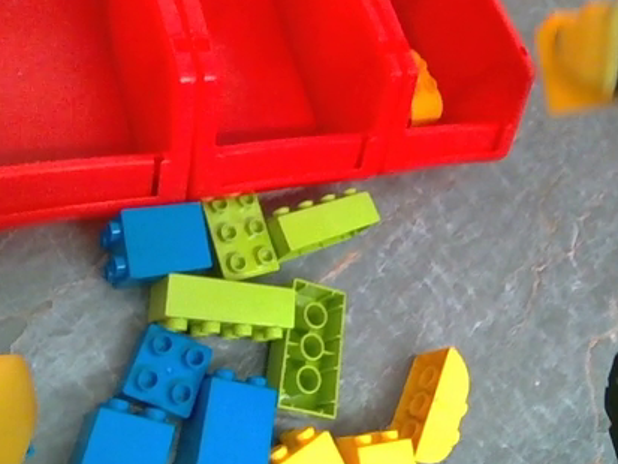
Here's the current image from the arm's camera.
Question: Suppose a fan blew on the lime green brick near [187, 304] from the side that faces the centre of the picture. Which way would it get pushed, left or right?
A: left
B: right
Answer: A: left

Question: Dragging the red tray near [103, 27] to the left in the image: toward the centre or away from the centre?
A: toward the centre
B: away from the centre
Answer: B: away from the centre

